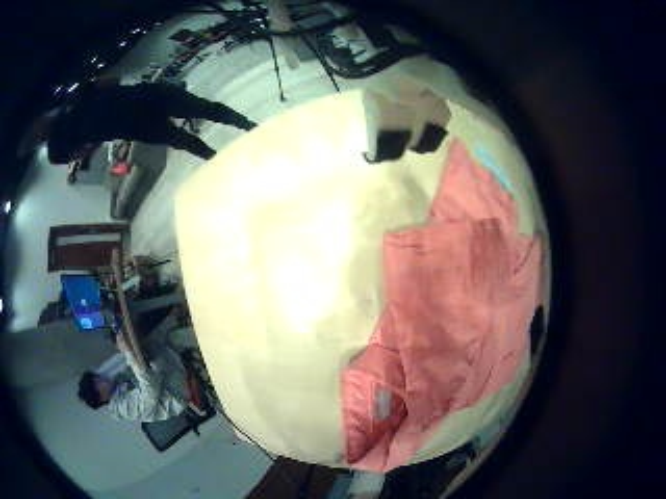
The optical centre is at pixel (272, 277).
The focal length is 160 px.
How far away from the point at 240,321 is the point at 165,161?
2874 millimetres

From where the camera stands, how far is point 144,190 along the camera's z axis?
202.2 centimetres

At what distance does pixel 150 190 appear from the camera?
206.0 centimetres

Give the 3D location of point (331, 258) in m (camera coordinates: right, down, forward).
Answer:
(0.069, -0.021, 0.174)

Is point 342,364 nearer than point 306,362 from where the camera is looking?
Yes

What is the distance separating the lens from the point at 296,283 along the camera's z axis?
0.200 meters

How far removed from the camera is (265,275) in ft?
0.727

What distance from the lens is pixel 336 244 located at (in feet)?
0.555

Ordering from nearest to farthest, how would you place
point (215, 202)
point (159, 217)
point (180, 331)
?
1. point (215, 202)
2. point (180, 331)
3. point (159, 217)

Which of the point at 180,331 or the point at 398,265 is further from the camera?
the point at 180,331

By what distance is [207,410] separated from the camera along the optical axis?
101.5cm

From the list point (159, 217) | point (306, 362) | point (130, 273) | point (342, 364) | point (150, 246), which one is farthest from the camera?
point (150, 246)

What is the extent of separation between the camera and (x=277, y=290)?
215 mm

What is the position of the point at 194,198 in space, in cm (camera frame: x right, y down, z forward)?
(-16.2, -16.4, 28.4)

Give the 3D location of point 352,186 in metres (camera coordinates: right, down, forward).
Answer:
(0.091, -0.103, 0.149)

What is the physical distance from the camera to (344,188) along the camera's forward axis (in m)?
0.154

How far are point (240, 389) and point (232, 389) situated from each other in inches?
1.29

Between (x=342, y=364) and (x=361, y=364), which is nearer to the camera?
(x=361, y=364)

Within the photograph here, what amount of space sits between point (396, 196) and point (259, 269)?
197mm

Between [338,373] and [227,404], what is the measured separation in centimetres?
33.8

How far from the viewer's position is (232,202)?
235 millimetres

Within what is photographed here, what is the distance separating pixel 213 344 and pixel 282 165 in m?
0.357

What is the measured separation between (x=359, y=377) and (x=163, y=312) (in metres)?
1.818
